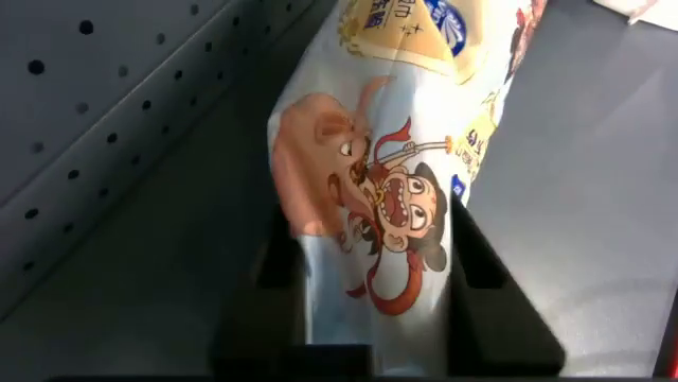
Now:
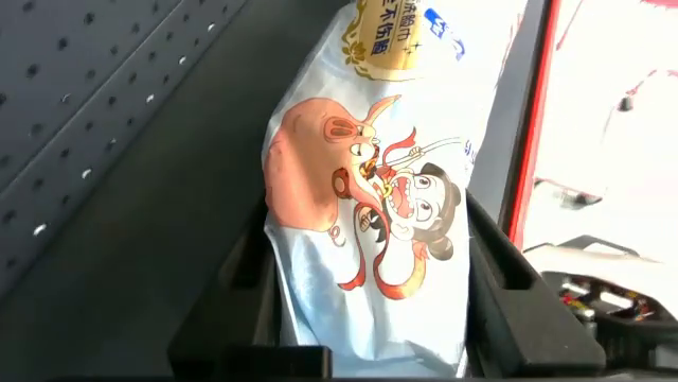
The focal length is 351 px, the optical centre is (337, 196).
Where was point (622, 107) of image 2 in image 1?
out of view
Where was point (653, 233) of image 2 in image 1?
out of view
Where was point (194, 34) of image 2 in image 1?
out of view
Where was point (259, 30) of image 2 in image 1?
out of view
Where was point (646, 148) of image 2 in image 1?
out of view
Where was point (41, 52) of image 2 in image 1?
out of view
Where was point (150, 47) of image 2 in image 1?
out of view
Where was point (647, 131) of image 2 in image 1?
out of view
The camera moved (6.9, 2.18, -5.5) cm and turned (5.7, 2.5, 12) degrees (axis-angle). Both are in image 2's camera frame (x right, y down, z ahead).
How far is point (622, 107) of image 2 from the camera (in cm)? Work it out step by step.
Same point in image 1: out of view, so can't triangulate
Estimated depth ≈ 139.0 cm
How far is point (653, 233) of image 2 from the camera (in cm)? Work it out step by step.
Same point in image 1: out of view, so can't triangulate
Estimated depth ≈ 119.0 cm
